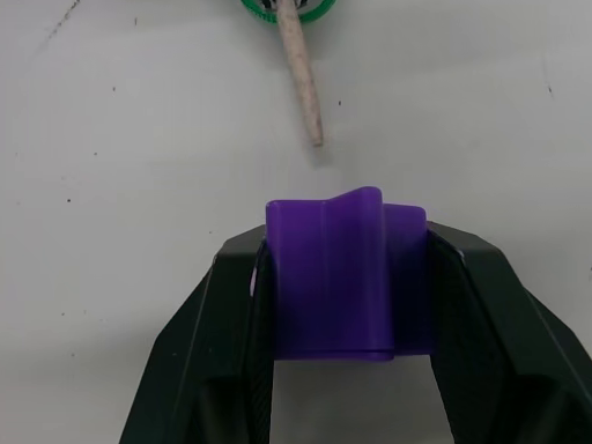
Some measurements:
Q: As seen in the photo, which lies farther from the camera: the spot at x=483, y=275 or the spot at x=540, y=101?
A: spot at x=540, y=101
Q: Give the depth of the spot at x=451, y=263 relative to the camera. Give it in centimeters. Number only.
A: 7.4
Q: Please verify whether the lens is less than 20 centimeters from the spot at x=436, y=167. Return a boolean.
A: true
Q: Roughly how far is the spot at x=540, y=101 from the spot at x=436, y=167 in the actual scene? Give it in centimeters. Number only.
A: 3.4
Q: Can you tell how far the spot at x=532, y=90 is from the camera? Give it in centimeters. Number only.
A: 11.5
